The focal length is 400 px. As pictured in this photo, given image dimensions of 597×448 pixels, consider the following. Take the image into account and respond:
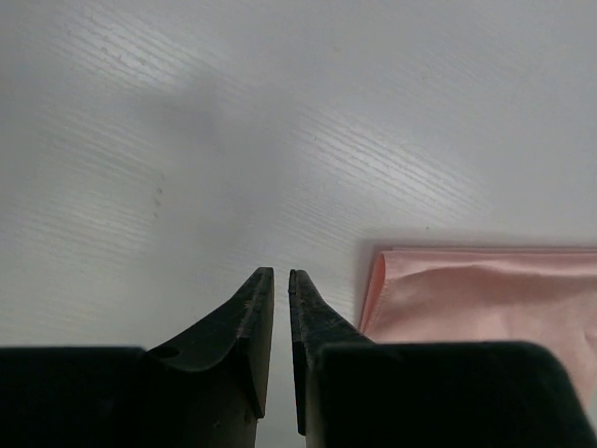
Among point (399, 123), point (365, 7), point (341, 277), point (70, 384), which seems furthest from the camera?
point (341, 277)

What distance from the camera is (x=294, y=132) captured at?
0.24m

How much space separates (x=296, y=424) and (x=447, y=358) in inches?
12.12

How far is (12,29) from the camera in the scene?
0.636ft

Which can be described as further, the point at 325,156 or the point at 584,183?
the point at 584,183

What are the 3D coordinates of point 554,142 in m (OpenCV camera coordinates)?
(0.186, -0.059, 0.291)

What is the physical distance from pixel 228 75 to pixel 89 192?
10.1 centimetres

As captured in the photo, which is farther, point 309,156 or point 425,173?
point 425,173

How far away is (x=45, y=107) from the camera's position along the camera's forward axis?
20.6 cm

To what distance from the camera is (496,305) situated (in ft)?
1.03

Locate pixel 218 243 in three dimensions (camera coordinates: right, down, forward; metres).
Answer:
(-0.050, 0.012, 0.250)

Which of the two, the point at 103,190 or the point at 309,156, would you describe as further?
the point at 309,156

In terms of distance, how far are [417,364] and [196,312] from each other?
243 mm

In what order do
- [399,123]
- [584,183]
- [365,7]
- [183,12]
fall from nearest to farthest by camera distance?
1. [183,12]
2. [365,7]
3. [399,123]
4. [584,183]

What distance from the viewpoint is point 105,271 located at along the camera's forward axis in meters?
0.24

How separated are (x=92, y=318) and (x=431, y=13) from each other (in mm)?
276

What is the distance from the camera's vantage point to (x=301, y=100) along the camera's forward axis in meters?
0.24

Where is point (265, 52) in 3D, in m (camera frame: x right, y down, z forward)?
(-0.018, -0.095, 0.225)

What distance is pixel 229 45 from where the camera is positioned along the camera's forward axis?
8.66 inches

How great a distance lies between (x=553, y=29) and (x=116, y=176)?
291 mm

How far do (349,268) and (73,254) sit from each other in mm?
173

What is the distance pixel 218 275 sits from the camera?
0.26 m

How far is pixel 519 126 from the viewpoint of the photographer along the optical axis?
0.918 ft
